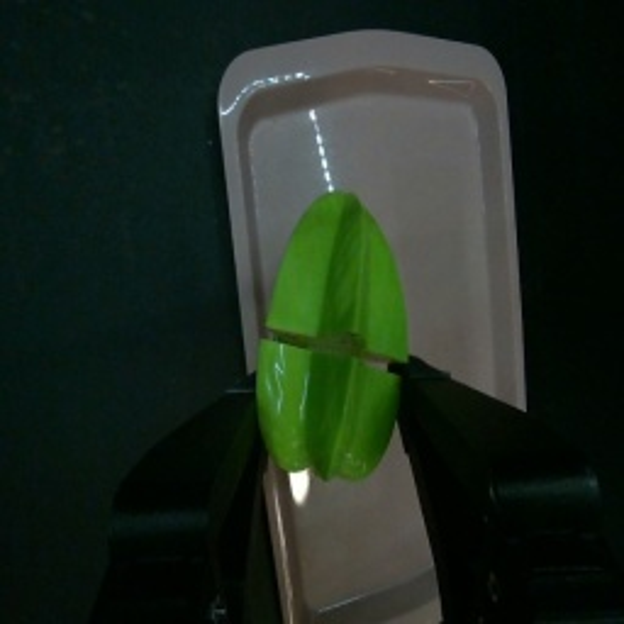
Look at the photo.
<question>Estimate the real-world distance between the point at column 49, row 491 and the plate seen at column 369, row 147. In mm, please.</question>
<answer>173</answer>
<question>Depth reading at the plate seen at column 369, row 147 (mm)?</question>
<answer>179</answer>
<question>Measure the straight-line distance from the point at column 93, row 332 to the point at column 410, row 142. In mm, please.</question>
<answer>154</answer>
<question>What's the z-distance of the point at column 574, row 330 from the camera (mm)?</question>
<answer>227</answer>
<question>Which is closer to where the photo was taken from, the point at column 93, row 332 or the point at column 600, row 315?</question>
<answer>point at column 93, row 332</answer>
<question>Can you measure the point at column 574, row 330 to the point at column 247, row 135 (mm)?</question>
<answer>205</answer>
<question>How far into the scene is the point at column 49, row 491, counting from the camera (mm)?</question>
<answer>148</answer>
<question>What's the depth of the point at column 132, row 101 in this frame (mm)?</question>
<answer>150</answer>
